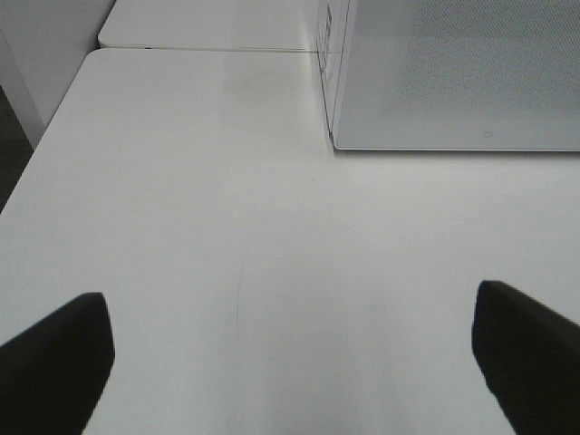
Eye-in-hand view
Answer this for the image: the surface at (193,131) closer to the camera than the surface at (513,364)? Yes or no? No
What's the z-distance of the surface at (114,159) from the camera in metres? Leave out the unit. 0.525
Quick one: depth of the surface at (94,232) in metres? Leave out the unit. 0.450
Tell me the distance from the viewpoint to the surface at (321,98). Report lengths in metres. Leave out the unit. 0.622
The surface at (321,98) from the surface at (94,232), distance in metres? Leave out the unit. 0.342
